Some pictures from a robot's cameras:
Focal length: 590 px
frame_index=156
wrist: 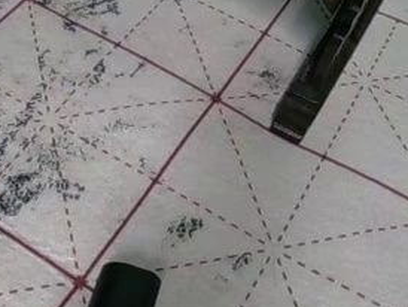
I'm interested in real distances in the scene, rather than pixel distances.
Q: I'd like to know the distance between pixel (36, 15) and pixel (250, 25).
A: around 9.9 centimeters
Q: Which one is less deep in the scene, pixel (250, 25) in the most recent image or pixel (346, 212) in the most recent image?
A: pixel (346, 212) in the most recent image
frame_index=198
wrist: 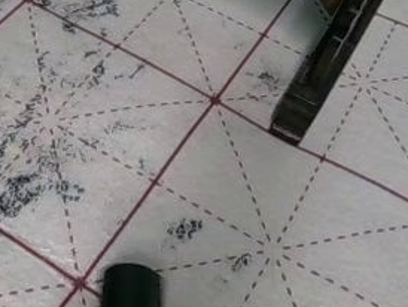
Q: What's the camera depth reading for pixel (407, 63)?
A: around 28.7 centimeters
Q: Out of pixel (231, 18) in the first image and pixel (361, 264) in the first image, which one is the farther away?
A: pixel (231, 18) in the first image
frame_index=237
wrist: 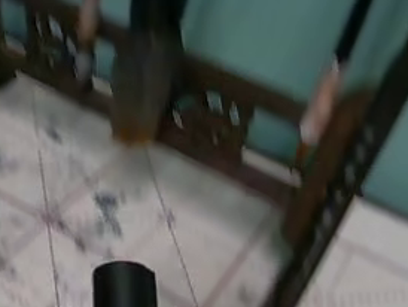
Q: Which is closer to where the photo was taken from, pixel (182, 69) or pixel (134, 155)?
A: pixel (182, 69)
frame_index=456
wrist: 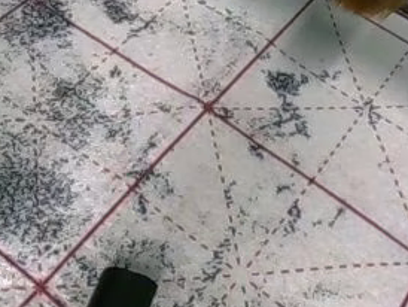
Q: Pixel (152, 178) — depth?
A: around 22.1 centimeters
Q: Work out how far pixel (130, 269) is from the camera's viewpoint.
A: around 20.0 centimeters
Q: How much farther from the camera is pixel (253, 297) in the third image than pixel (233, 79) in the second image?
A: 5.3 centimeters
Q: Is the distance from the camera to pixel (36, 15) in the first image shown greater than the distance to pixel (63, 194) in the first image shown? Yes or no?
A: yes
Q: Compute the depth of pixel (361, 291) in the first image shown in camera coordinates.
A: around 21.1 centimeters
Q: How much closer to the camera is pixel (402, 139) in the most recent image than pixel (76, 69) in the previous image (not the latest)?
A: 5.4 centimeters
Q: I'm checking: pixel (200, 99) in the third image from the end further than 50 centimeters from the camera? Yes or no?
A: no
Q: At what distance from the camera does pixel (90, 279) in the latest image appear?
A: around 19.4 centimeters
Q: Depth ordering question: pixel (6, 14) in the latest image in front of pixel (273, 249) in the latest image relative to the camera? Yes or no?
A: no
